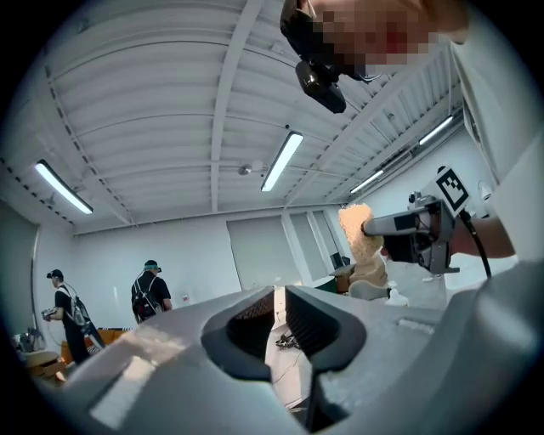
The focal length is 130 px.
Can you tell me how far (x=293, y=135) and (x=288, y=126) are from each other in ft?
1.01

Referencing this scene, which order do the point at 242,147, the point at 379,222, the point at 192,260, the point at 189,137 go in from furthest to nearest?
the point at 192,260 → the point at 242,147 → the point at 189,137 → the point at 379,222

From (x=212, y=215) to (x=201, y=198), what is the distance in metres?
0.55

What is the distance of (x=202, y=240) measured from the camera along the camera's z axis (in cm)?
244.1

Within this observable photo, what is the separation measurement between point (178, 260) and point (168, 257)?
0.721 ft

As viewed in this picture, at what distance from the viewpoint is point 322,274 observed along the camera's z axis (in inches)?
131.77

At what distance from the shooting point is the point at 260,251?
2946mm

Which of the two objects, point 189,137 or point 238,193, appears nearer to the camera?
point 189,137

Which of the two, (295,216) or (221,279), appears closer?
(221,279)

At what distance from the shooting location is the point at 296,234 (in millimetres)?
3428

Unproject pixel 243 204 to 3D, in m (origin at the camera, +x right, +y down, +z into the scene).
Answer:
(-0.726, -0.389, 2.883)

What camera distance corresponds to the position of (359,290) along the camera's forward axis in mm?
1184

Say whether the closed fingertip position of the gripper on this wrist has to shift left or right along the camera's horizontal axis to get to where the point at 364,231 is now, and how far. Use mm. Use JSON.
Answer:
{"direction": "right", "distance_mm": 131}

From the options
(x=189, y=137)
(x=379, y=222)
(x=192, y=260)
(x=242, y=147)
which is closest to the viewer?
(x=379, y=222)

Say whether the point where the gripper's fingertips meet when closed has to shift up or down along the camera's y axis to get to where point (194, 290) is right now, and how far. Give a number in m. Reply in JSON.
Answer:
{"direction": "down", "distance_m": 1.250}

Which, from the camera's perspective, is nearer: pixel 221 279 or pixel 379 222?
pixel 379 222

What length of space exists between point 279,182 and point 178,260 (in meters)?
2.58

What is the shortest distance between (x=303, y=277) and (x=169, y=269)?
3.00 m

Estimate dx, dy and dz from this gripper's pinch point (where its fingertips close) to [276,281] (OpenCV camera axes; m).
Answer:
(0.030, 1.356, 2.698)

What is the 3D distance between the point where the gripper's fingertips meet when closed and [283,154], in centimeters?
165.6

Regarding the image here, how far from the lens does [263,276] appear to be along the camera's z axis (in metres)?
2.74

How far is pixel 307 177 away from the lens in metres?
2.55

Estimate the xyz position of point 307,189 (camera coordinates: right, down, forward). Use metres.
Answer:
(0.840, -0.817, 3.221)

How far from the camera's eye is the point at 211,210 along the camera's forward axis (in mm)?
2552

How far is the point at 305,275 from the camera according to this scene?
120.73 inches

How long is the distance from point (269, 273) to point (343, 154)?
302.0cm

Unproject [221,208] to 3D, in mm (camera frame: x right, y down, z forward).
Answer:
(-1157, -272, 2632)
